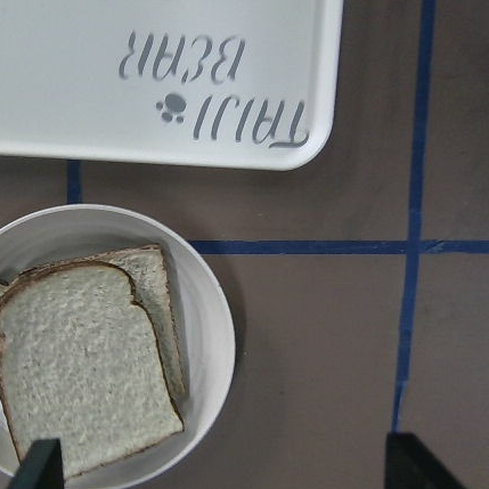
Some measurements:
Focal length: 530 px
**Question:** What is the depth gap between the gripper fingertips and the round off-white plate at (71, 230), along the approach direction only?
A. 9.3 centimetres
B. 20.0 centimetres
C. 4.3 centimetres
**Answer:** B.

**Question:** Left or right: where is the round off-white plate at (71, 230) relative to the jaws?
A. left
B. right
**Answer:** A.

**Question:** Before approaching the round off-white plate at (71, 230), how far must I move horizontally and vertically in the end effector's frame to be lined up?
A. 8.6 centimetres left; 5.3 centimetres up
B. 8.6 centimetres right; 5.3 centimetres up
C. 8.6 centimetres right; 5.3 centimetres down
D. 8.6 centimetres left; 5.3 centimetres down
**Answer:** A.

